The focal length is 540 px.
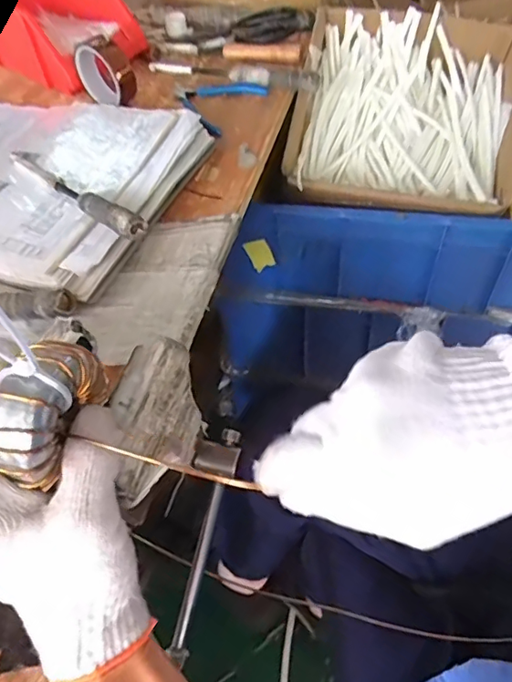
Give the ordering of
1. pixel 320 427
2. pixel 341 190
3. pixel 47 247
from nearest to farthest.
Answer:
pixel 320 427
pixel 47 247
pixel 341 190

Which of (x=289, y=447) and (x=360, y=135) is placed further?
(x=360, y=135)

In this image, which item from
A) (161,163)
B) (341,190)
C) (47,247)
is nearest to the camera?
(47,247)

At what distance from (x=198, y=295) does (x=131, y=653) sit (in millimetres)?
339

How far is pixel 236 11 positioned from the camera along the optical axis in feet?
2.953

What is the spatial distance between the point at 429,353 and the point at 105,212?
41.3 cm

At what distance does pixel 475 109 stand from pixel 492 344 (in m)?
0.706

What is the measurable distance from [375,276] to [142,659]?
64.9cm

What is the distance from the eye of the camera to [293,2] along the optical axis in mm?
892

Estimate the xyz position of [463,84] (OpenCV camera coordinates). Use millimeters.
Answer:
(329, -408, 850)

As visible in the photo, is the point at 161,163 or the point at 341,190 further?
the point at 341,190

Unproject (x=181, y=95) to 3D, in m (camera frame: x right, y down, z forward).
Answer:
(-0.108, -0.356, 0.779)

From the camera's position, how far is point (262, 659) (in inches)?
39.53

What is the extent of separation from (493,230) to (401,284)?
15.9 cm

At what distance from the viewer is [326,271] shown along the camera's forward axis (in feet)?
2.739

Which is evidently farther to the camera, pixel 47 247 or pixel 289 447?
pixel 47 247

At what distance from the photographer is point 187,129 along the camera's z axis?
26.78 inches

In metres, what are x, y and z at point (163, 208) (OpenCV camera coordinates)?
(-0.105, -0.152, 0.616)

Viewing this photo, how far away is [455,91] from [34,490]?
867 mm

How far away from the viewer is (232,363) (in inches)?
42.60

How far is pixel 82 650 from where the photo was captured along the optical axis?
0.861 ft

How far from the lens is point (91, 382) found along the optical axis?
0.306 m

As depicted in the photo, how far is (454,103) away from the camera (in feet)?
2.794
